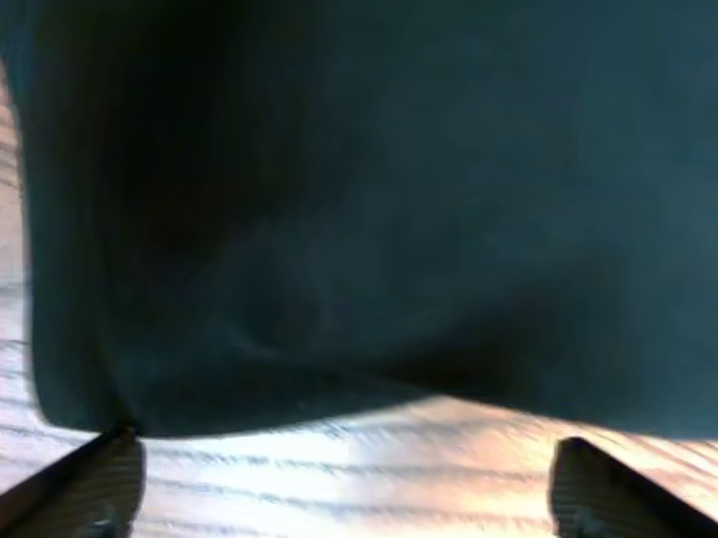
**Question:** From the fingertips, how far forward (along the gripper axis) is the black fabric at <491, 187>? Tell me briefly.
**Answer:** Close to 24 millimetres.

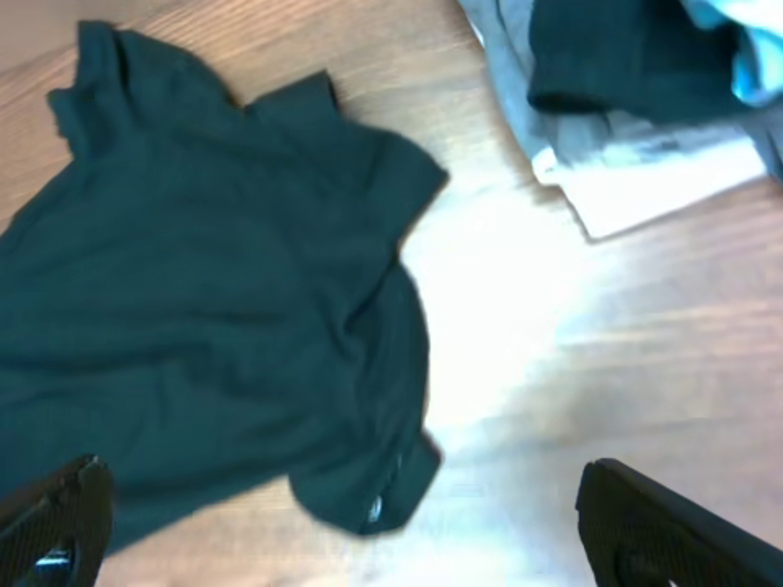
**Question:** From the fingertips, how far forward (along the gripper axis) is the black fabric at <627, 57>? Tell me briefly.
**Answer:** Close to 213 millimetres.

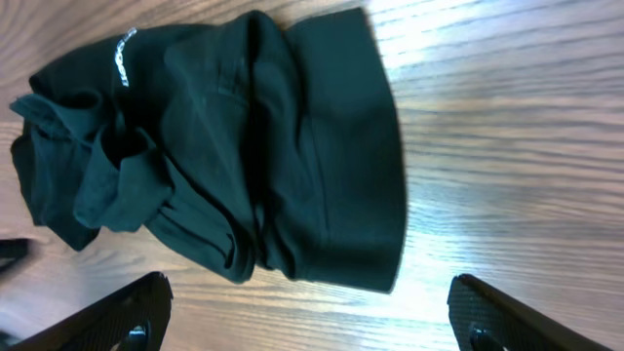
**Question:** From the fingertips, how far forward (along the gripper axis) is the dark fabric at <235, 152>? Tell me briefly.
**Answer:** Close to 99 millimetres.

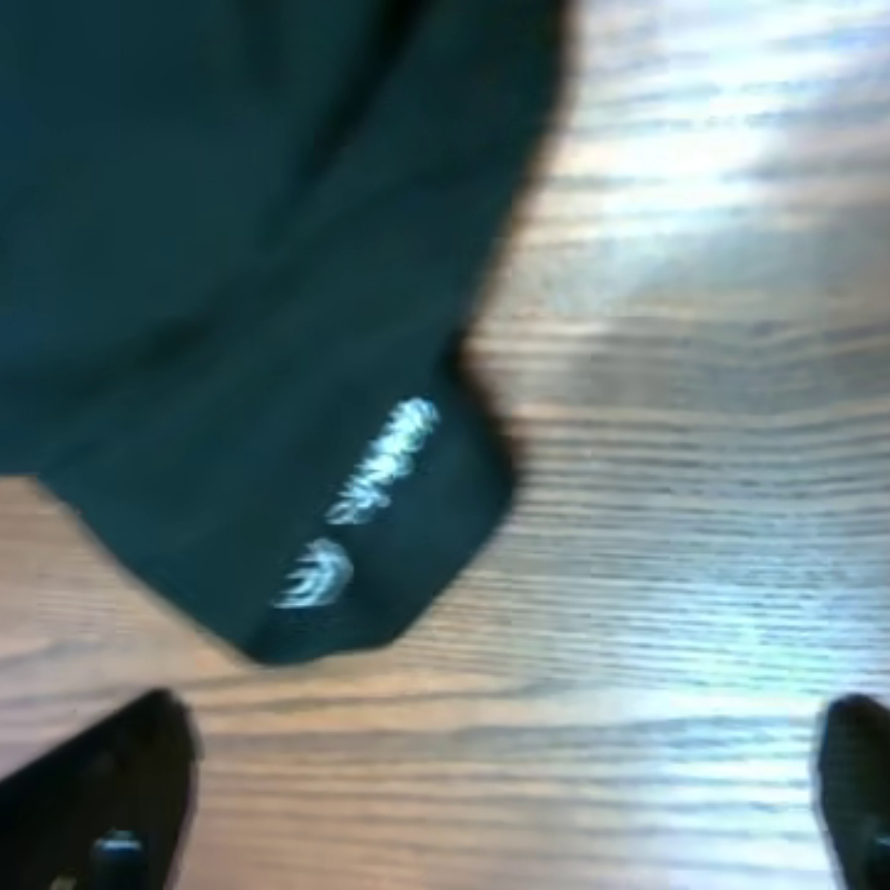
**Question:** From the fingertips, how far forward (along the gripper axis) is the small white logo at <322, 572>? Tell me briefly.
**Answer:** Close to 113 millimetres.

